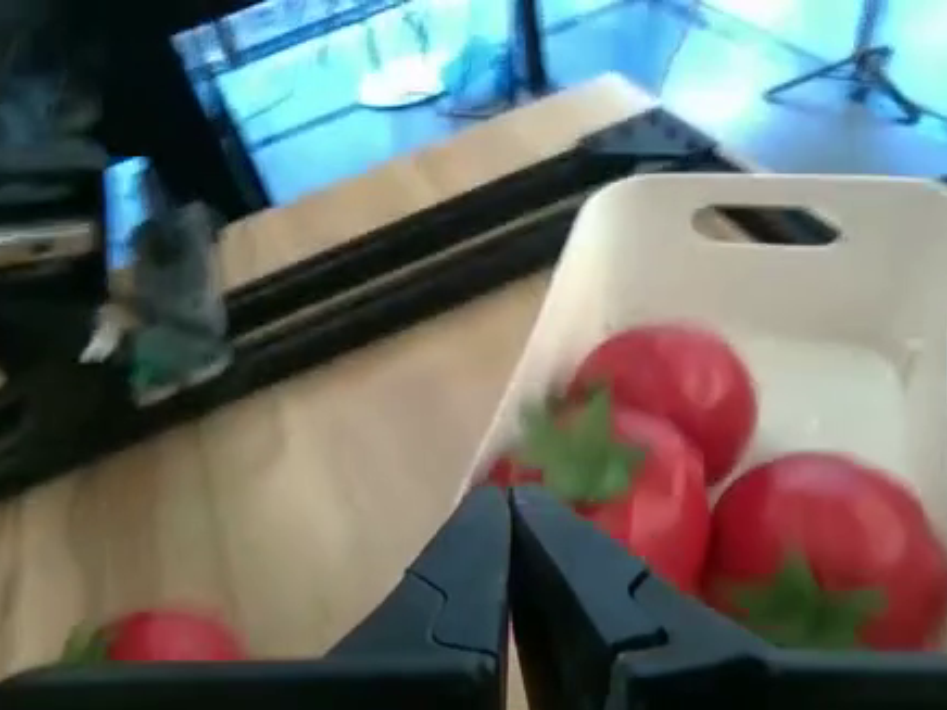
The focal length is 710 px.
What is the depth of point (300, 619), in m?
0.284
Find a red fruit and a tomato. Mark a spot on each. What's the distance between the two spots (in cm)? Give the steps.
Red fruit: at (607, 457), depth ≈ 19.2 cm
Tomato: at (830, 567), depth ≈ 18.3 cm
Offset across the image ≈ 6.3 cm
Depth offset = 19.2 − 18.3 = 0.9 cm
Total distance = √(offset across the image² + depth offset²) = √(6.3² + 0.9²) = 6.4 cm
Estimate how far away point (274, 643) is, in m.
0.279
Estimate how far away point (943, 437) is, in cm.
22.8
